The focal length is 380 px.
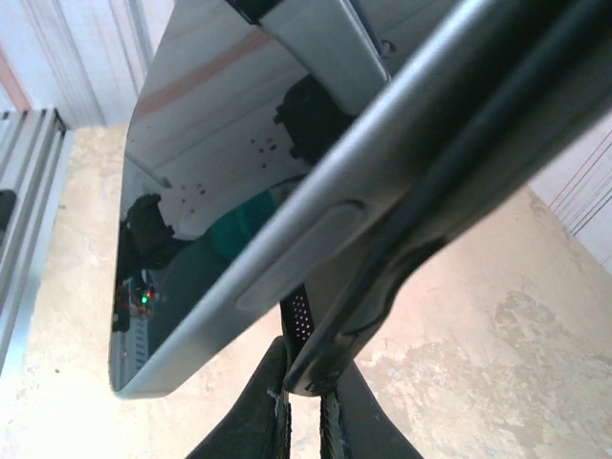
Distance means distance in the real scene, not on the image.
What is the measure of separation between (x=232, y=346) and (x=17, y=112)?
0.60 m

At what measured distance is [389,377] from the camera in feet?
1.27

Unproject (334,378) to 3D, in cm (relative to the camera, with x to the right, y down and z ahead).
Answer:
(0.6, 3.0, 7.4)

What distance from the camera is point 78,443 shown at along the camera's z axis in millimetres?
334

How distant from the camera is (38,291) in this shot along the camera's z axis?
0.43 meters

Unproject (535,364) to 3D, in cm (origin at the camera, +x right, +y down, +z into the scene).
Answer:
(25.2, 14.9, 40.5)

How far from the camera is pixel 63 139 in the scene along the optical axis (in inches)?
25.18

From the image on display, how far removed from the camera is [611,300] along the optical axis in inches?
18.32

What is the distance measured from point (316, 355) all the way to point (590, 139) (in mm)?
584

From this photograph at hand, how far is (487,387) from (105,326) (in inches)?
16.13

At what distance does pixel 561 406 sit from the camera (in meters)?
0.38

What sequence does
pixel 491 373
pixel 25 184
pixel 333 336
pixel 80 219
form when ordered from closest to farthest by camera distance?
pixel 333 336 → pixel 491 373 → pixel 80 219 → pixel 25 184

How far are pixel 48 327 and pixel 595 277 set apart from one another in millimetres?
663

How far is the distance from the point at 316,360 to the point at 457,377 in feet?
1.25

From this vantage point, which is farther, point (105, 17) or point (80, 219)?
point (105, 17)

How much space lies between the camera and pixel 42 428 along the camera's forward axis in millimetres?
340

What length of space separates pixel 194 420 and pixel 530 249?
47.0cm

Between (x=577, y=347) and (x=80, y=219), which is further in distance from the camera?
(x=80, y=219)

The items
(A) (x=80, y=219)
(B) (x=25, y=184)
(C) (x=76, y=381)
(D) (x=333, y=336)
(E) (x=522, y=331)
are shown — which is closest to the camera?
(D) (x=333, y=336)

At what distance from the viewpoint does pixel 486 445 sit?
351 mm

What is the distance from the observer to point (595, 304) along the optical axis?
46.0 cm

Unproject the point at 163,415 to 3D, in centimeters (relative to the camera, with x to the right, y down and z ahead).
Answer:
(-13.2, 17.7, 35.2)

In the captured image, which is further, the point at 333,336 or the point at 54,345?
the point at 54,345
